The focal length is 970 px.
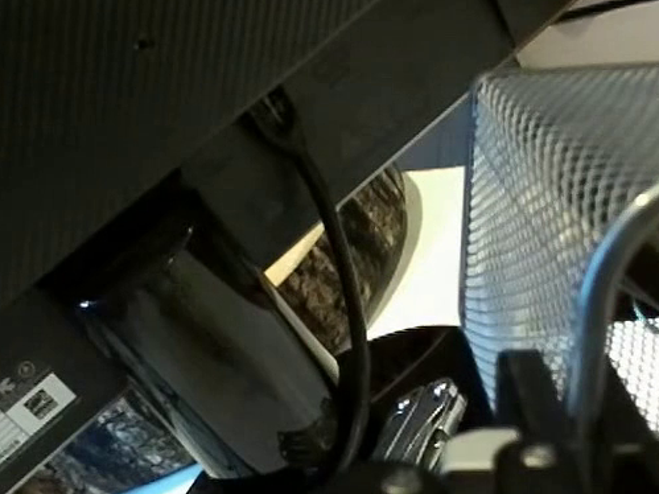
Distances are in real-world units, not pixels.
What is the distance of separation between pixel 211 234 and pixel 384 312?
19.3 centimetres

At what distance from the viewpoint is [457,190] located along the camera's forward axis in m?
0.622

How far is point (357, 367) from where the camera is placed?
415 mm

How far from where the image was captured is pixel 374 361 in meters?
0.495

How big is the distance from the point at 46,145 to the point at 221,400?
0.392 ft

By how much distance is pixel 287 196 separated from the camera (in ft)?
1.401

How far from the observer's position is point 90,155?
0.354m

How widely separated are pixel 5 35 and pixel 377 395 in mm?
225

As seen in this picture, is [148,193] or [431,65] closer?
[148,193]

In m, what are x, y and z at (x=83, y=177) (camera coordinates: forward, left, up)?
(0.355, 0.088, 0.024)

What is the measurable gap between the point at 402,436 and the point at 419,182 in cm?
29.7

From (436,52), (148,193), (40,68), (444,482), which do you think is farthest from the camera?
(436,52)

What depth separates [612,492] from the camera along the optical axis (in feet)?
0.435

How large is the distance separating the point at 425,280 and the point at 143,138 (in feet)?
0.784

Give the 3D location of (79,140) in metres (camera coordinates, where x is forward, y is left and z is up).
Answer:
(0.351, 0.088, 0.037)

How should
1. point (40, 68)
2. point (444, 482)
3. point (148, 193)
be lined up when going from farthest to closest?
point (148, 193), point (40, 68), point (444, 482)

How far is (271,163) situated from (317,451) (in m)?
0.126

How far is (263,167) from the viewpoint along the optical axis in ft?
1.365

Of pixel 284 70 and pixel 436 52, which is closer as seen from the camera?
pixel 284 70

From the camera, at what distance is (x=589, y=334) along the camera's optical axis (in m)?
0.142

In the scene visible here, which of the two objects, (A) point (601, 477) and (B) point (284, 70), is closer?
(A) point (601, 477)

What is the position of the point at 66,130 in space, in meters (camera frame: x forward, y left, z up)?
(0.348, 0.092, 0.040)

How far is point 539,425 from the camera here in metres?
0.136
